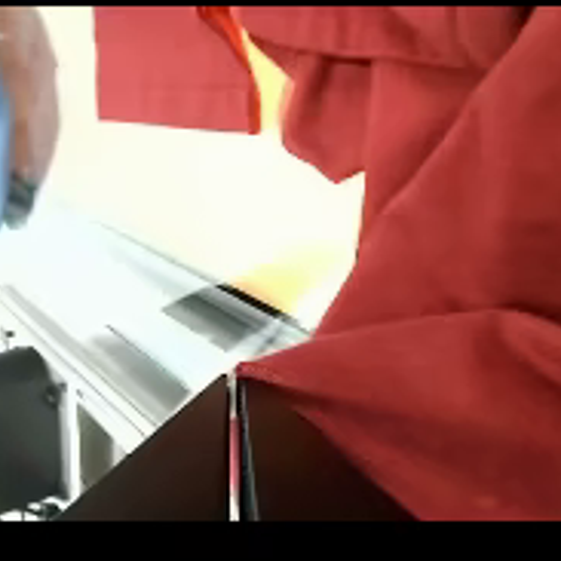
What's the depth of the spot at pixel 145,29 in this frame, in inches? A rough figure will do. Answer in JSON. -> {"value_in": 18}
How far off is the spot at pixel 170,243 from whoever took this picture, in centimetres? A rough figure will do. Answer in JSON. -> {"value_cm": 49}
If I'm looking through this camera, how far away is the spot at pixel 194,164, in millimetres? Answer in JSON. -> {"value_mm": 447}
